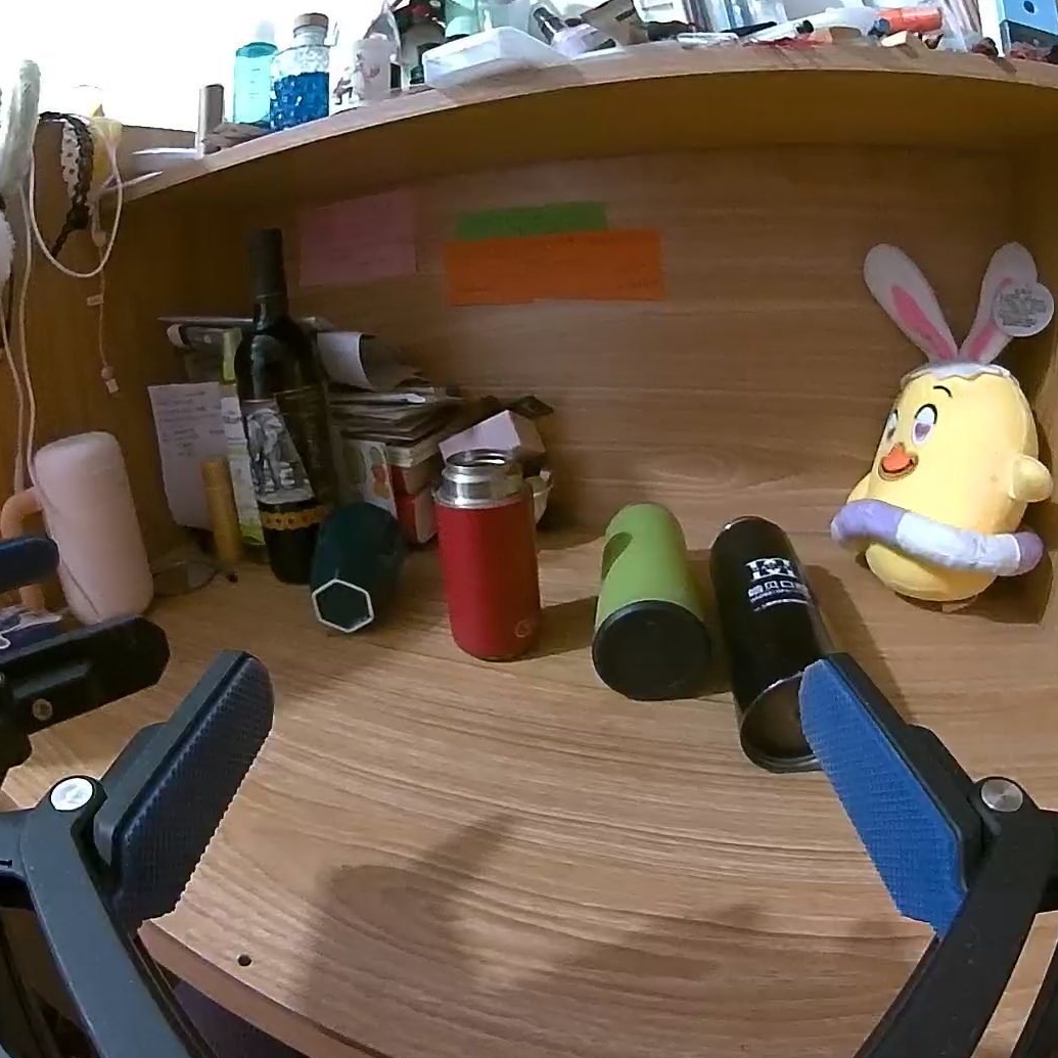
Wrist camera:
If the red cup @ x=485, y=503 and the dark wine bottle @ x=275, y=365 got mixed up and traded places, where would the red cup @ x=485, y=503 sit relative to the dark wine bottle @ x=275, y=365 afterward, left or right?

left

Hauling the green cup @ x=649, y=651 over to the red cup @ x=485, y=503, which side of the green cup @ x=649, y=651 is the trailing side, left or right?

right

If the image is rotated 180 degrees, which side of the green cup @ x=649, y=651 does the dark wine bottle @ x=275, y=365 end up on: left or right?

right

